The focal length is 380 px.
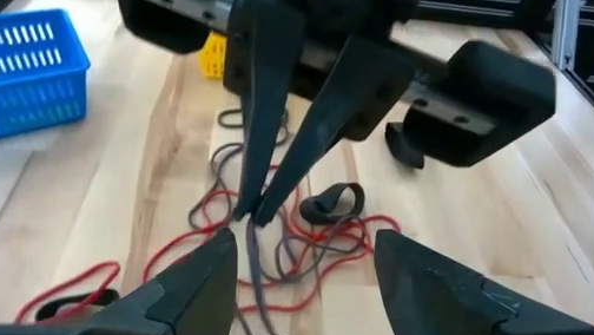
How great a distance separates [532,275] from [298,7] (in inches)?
10.57

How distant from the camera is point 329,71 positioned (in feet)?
0.57

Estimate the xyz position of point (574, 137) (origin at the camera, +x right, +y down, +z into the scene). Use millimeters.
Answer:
(302, -32, 434)

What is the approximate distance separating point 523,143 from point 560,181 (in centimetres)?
5.3

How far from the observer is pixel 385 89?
154mm

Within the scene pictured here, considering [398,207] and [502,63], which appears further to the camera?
[398,207]

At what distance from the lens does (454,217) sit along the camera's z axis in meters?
0.32

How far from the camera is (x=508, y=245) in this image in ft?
1.02

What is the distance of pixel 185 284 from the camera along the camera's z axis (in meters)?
0.07

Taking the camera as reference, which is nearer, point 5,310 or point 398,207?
point 5,310

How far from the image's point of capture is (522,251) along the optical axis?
0.31 metres

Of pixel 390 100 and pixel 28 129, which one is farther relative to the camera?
pixel 28 129

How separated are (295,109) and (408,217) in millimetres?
157

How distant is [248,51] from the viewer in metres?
0.16

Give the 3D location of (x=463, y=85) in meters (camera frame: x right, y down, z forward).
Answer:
(0.070, -0.035, 0.167)

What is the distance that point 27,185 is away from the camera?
27.7 centimetres

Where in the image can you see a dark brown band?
(261,299)

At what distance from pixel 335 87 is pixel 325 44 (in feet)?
0.09
